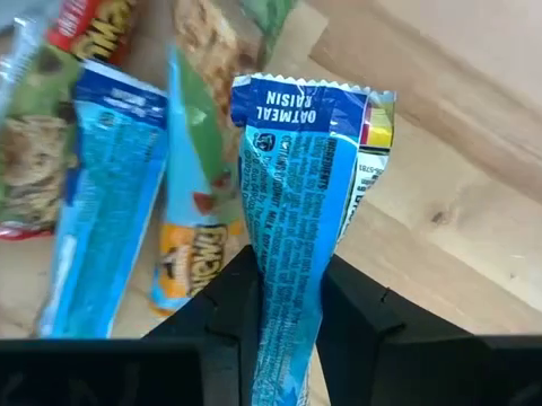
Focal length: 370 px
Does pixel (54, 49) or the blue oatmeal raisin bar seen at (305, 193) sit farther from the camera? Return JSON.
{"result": "pixel (54, 49)"}
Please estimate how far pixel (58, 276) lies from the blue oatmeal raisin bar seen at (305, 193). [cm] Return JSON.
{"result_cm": 10.5}
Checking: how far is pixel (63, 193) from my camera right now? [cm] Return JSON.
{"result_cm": 12.9}
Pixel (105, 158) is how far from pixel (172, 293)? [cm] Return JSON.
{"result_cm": 5.3}
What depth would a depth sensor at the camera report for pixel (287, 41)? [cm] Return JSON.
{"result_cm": 12.0}
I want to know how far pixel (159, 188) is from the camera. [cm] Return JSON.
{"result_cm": 13.4}
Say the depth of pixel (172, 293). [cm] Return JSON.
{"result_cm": 13.2}
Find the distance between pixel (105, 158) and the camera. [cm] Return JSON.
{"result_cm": 11.7}
